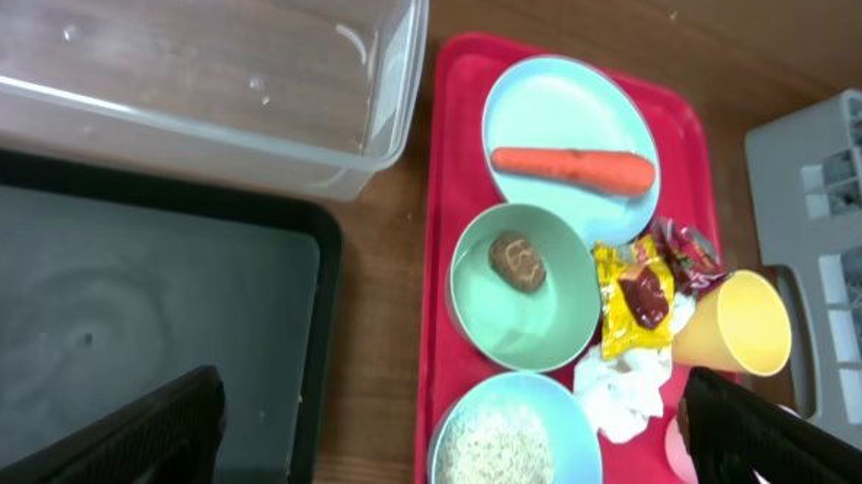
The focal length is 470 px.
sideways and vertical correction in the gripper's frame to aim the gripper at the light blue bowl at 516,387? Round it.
right 4 cm and down 17 cm
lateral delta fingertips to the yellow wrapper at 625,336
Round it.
right 12 cm
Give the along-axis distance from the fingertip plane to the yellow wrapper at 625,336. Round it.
19 cm
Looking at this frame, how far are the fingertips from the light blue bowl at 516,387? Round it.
24 cm
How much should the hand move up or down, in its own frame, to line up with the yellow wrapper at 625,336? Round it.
down 14 cm
